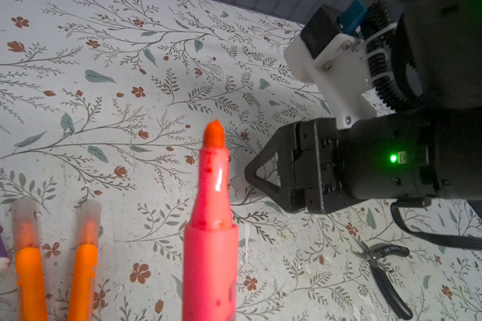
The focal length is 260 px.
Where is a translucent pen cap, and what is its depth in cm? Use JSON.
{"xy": [89, 229], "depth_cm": 20.1}
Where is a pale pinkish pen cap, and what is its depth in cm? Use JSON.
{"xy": [24, 207], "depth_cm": 18.9}
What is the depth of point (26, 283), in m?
0.169
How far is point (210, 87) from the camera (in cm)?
36.3
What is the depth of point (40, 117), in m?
0.242
